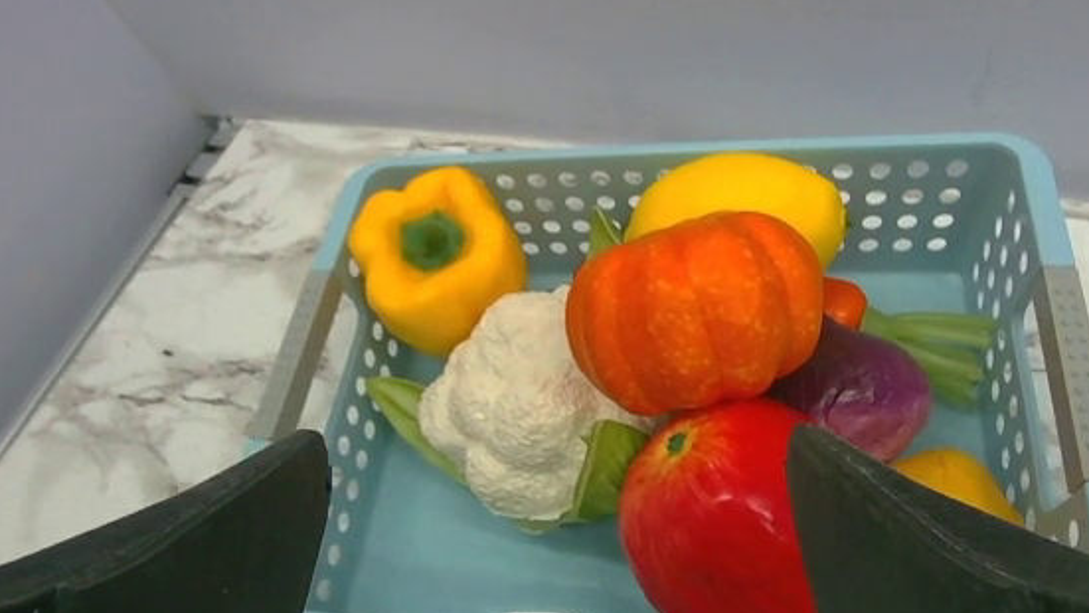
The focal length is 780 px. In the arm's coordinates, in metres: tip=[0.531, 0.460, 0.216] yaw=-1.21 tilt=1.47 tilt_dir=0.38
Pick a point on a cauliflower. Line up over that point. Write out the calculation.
Cauliflower: pixel (508, 410)
Spot straight below the gripper: (638, 608)
Offset right in the picture ≈ -0.043 m
Offset up in the picture ≈ 0.071 m
Picture right, in the arm's axes = (cos(yaw), sin(yaw)) = (cos(-1.21), sin(-1.21)) = (0.353, -0.936)
Picture up, in the arm's axes = (-sin(yaw), cos(yaw)) = (0.936, 0.353)
Move = offset right × picture right + offset up × picture up = -0.043 × (0.353, -0.936) + 0.071 × (0.936, 0.353) = (0.051, 0.065) m
Target = tip + move = (0.531, 0.460) + (0.051, 0.065) = (0.582, 0.525) m
Distance to move = √(0.051² + 0.065²) = 0.083 m
Lined up to begin with (within 0.02 m)? 0.083 ≥ 0.02, so no
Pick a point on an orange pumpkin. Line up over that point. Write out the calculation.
Orange pumpkin: pixel (696, 311)
Spot straight below the gripper: (638, 608)
Offset right in the picture ≈ 0.028 m
Offset up in the picture ≈ 0.064 m
Picture right, in the arm's axes = (cos(yaw), sin(yaw)) = (cos(-1.21), sin(-1.21)) = (0.353, -0.936)
Picture up, in the arm's axes = (-sin(yaw), cos(yaw)) = (0.936, 0.353)
Move = offset right × picture right + offset up × picture up = 0.028 × (0.353, -0.936) + 0.064 × (0.936, 0.353) = (0.070, -0.004) m
Target = tip + move = (0.531, 0.460) + (0.070, -0.004) = (0.601, 0.456) m
Distance to move = √(0.070² + (-0.004)²) = 0.070 m
Lined up to begin with (within 0.02 m)? 0.070 ≥ 0.02, so no
